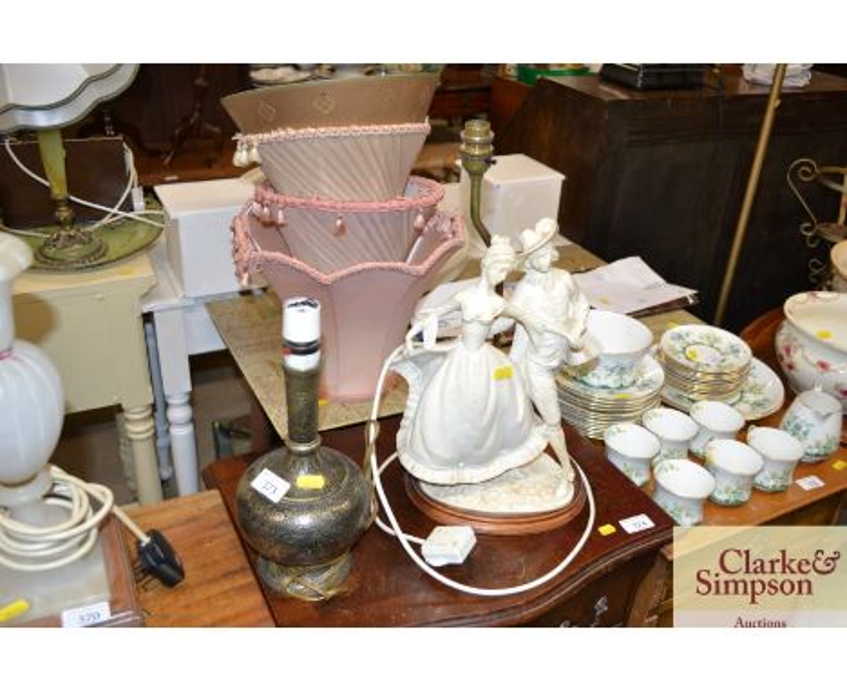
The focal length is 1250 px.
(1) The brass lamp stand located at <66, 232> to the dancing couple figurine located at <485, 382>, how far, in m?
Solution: 0.81 meters.
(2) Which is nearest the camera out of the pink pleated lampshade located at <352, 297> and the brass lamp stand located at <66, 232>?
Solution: The pink pleated lampshade.
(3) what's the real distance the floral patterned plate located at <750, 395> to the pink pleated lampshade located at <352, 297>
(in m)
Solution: 0.65 meters.
